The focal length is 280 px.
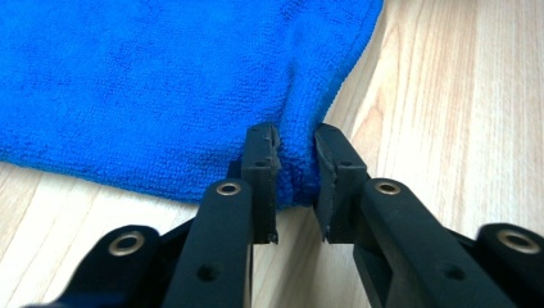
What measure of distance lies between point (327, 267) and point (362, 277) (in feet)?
0.078

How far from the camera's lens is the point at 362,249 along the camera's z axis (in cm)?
7.7

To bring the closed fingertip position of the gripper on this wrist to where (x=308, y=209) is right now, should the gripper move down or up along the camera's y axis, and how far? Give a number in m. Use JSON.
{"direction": "down", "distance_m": 0.018}

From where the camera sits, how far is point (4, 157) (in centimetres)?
11.2

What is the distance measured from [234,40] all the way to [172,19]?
0.130ft

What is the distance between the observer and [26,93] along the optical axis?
0.127 meters

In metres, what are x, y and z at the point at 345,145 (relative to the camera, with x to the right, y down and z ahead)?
(0.023, -0.003, 0.087)

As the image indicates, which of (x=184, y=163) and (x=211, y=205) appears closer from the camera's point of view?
(x=211, y=205)

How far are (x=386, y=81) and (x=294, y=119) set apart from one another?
61 millimetres

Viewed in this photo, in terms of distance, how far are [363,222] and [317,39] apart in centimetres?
7.9

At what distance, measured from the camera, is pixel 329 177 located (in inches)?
3.16

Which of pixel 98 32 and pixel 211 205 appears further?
pixel 98 32

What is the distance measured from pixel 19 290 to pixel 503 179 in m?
0.184

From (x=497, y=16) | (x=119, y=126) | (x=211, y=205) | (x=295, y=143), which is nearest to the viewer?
(x=211, y=205)

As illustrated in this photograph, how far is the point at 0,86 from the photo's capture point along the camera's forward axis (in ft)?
0.427

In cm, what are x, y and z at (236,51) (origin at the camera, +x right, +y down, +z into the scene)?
(-1.7, -4.8, 13.1)

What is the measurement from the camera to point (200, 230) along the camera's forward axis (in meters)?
0.060

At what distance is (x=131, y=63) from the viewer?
13.4 cm

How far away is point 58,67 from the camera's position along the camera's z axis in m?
0.135

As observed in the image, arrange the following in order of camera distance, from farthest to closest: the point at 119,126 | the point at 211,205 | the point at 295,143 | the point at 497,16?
1. the point at 497,16
2. the point at 119,126
3. the point at 295,143
4. the point at 211,205

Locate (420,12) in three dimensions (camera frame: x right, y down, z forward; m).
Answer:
(0.080, -0.077, 0.150)

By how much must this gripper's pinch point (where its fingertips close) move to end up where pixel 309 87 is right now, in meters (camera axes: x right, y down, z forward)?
(0.004, -0.027, -0.008)

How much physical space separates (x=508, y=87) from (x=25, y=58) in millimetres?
235

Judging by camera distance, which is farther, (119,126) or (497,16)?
(497,16)

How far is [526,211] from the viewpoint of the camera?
0.337ft

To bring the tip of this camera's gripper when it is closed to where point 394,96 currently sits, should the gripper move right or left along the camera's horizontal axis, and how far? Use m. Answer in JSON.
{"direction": "right", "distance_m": 0.046}

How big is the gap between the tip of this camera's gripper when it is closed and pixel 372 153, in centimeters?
3.2
